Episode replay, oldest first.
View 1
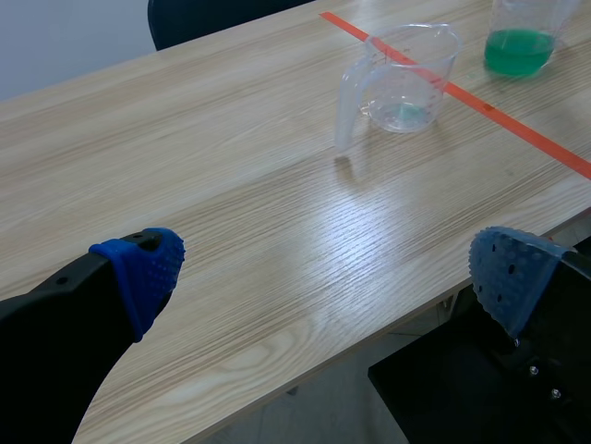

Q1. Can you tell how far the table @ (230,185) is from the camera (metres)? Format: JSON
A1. {"answer_m": 0.381}

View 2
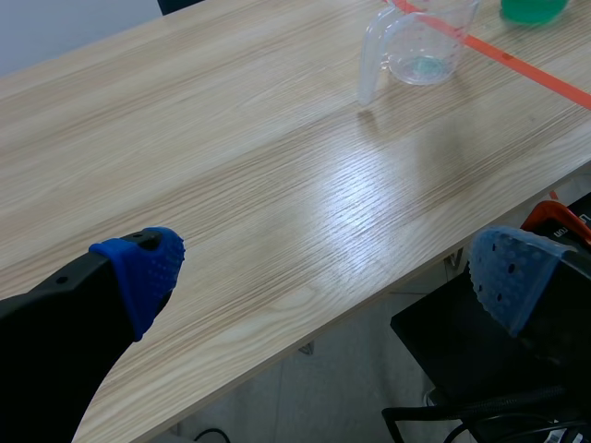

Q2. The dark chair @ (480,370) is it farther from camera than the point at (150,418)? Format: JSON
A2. {"answer": true}

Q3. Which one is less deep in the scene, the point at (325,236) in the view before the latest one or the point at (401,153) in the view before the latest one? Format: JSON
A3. {"answer": "point at (325,236) in the view before the latest one"}

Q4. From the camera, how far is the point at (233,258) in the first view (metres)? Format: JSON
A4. {"answer_m": 0.321}

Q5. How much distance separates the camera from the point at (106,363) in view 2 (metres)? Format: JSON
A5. {"answer_m": 0.086}

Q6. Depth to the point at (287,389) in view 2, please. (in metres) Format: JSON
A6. {"answer_m": 0.958}

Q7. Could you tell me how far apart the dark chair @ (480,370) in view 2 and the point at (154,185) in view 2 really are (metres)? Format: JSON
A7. {"answer_m": 0.448}

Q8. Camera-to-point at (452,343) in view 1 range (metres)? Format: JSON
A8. {"answer_m": 0.491}

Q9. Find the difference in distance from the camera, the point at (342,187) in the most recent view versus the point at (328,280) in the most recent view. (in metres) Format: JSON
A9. {"answer_m": 0.052}

